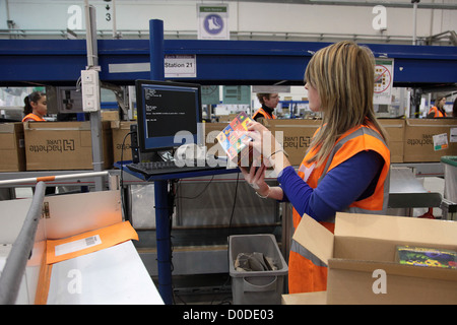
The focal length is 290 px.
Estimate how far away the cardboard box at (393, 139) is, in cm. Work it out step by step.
Edges: (392, 118), (392, 163)
Real span ≈ 30.0 cm
Span in pixels = 163 - 118 = 45 px
Depth = focal length * real span / span in pixels = 290 * 30.0 / 45 = 193.3 cm
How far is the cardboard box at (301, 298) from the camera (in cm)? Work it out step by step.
Edges: (281, 298), (326, 298)
Real span ≈ 10.5 cm
Span in pixels = 326 - 281 = 45 px
Depth = focal length * real span / span in pixels = 290 * 10.5 / 45 = 67.7 cm
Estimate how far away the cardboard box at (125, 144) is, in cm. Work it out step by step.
Edges: (123, 121), (124, 160)
Real span ≈ 25.6 cm
Span in pixels = sqrt((124 - 123)^2 + (160 - 121)^2) = 39 px
Depth = focal length * real span / span in pixels = 290 * 25.6 / 39 = 190.4 cm
